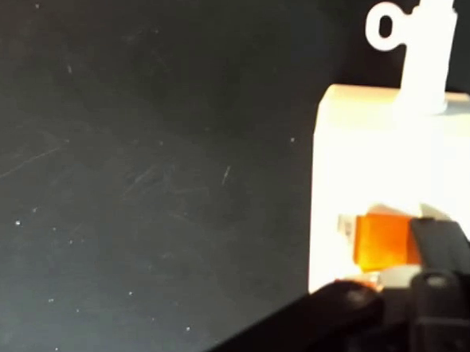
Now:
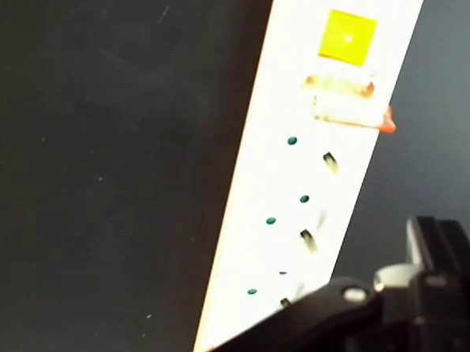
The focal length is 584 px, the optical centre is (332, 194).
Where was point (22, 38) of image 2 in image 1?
[98, 205]
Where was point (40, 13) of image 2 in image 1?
[109, 183]
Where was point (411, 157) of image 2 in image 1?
out of view
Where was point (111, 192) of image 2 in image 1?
[201, 340]
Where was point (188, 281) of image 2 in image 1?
out of view
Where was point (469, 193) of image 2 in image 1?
out of view
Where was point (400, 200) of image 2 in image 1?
out of view
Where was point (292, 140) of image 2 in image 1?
hidden
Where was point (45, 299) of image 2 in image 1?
out of view
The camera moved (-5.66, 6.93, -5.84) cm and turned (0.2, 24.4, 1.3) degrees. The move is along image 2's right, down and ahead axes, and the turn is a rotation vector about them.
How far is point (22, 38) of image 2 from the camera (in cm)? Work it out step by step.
Same point in image 1: (98, 205)
Lens distortion: small
Corrected for the turn = (98, 205) rotated by (-0.2, -24.4, -1.3) degrees = (-277, 222)
Disparity in x = -277 - 22 = -299 px
Pixels from centre = -277 - 332 = -609 px
Depth = (focal length * move right - pixels from centre * move ahead) / disparity = (584 * (-5.66) - (-609) * (-5.84)) / (-299) = (-3305.44 - 3556.56) / (-299) = -6862 / (-299) = 22.9 cm
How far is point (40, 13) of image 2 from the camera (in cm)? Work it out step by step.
Same point in image 1: (109, 183)
Lens distortion: small
Corrected for the turn = (109, 183) rotated by (-0.2, -24.4, -1.3) degrees = (-258, 192)
Disparity in x = -258 - 40 = -298 px
Pixels from centre = -258 - 332 = -590 px
Depth = (focal length * move right - pixels from centre * move ahead) / disparity = (584 * (-5.66) - (-590) * (-5.84)) / (-298) = (-3305.44 - 3445.6) / (-298) = -6751.04 / (-298) = 22.7 cm
